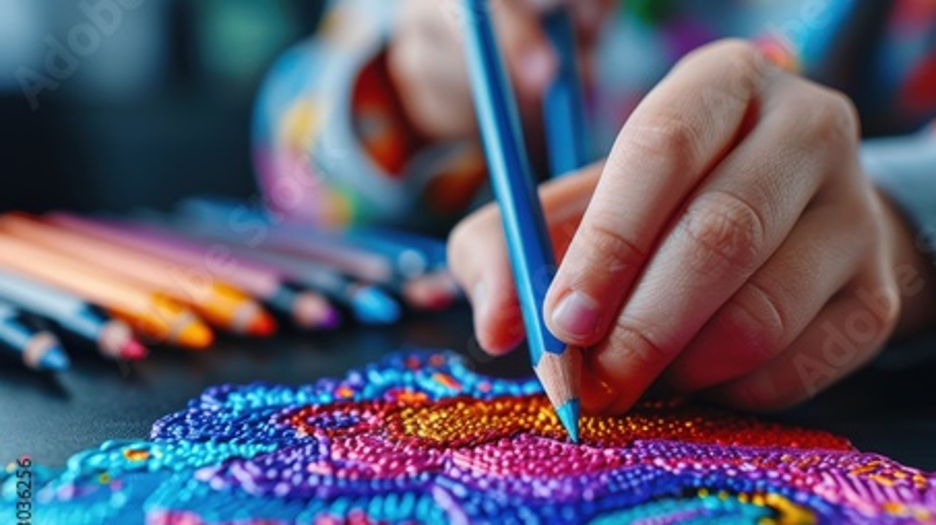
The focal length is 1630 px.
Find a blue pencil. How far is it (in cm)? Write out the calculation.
Pixel: (565, 100)
Edges: (560, 9), (567, 172)
Apparent span = sqrt((567 - 560)^2 + (172 - 9)^2) = 163 px
True span: about 4.5 cm
Distance = focal length * true span / apparent span = 1630 * 4.5 / 163 = 45.0 cm
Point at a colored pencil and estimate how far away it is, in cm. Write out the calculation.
Pixel: (213, 263)
Edges: (48, 215), (337, 315)
Apparent span = sqrt((337 - 48)^2 + (315 - 215)^2) = 306 px
True span: about 7.5 cm
Distance = focal length * true span / apparent span = 1630 * 7.5 / 306 = 40.0 cm
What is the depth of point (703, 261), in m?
0.290
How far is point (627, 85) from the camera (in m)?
0.536
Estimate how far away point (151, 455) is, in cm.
28.1
